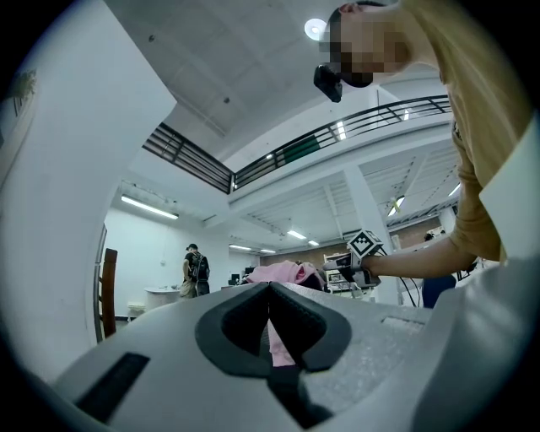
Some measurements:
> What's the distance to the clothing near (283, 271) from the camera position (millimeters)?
Its depth is about 420 mm.
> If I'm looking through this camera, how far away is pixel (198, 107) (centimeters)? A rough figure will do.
The camera is 339 cm from pixel (198, 107).
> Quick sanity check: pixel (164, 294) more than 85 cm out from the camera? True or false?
True.
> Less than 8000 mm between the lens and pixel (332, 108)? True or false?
True.
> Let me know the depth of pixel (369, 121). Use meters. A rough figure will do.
It's roughly 1.83 m from the lens.
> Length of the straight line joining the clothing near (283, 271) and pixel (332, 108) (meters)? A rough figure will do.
About 5.99 m apart.
